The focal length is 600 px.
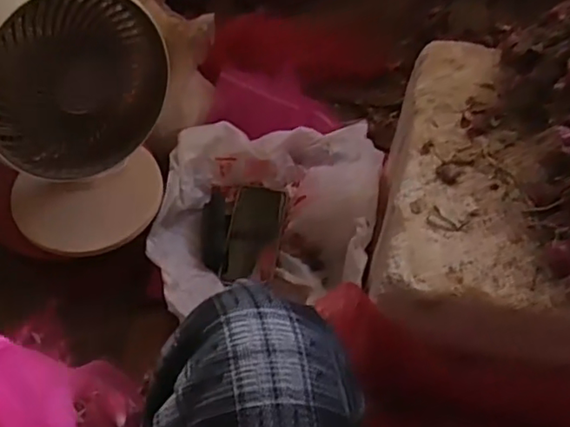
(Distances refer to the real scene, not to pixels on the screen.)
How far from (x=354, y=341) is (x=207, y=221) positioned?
314 millimetres

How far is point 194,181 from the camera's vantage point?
3.107ft

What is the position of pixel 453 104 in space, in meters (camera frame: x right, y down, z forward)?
(0.206, -0.134, 0.744)

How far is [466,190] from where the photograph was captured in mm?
674

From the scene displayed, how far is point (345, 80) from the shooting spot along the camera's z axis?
127.2 centimetres

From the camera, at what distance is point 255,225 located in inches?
73.19

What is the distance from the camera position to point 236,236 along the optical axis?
1908 millimetres

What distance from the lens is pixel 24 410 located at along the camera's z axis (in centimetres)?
48.9

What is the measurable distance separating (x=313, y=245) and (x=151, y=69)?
0.342 meters

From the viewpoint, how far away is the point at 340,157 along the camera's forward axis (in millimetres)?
972

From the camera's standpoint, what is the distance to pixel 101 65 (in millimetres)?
686

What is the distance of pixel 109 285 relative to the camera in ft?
2.960

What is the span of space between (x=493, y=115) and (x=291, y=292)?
38.2 centimetres

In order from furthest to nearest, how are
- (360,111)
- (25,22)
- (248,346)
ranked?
(360,111) > (25,22) > (248,346)

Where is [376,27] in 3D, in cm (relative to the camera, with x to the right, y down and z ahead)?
(21.2, -43.2, 140.3)

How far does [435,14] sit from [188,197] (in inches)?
33.24

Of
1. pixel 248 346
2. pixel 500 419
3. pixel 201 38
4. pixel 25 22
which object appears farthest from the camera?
pixel 201 38

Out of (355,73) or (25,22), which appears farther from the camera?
(355,73)

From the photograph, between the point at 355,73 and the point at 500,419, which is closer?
the point at 500,419

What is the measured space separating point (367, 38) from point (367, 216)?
2.191 ft

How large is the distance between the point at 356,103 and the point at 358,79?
0.094m

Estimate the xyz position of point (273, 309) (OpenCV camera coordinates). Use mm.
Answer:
(-8, 61, 383)
